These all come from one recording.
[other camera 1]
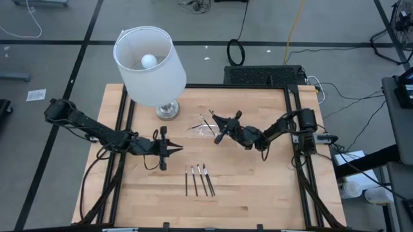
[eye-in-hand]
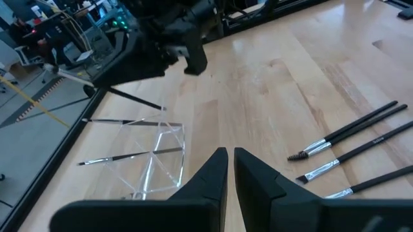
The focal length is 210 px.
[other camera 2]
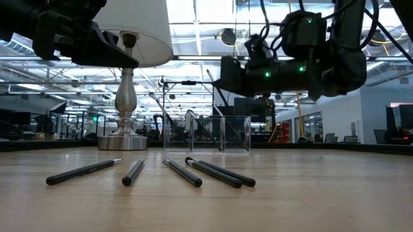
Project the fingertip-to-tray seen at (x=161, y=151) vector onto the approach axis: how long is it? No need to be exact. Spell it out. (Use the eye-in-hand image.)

twenty-two centimetres

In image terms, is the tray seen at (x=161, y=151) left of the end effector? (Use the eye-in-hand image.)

yes

